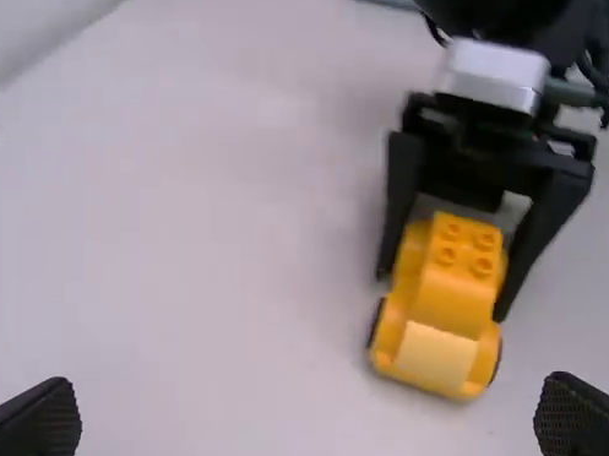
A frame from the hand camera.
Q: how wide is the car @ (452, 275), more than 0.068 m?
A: No
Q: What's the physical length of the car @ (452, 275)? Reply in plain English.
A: At its longest, the car @ (452, 275) measures roughly 0.089 m.
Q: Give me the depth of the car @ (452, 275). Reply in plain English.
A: The depth of the car @ (452, 275) is 0.218 m.
